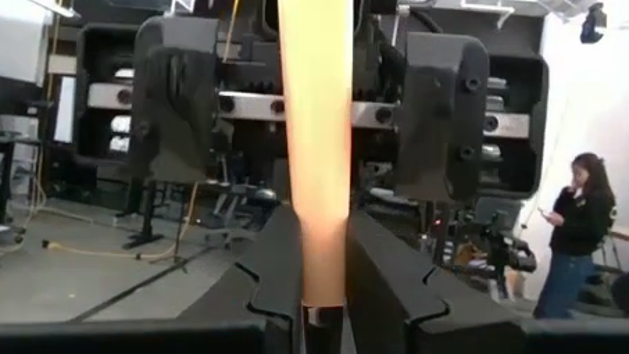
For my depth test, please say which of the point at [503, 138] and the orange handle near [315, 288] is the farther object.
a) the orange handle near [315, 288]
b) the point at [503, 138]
b

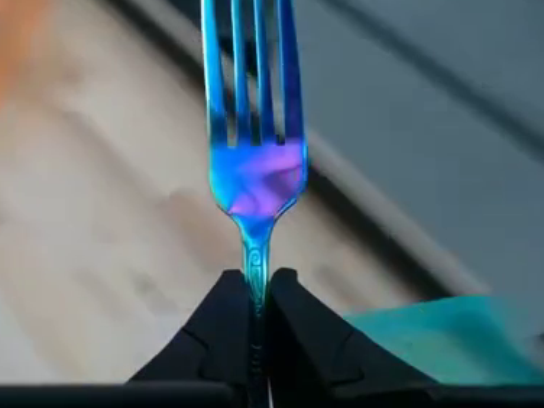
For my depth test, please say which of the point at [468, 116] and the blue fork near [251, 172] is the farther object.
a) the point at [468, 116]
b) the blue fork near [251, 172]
a

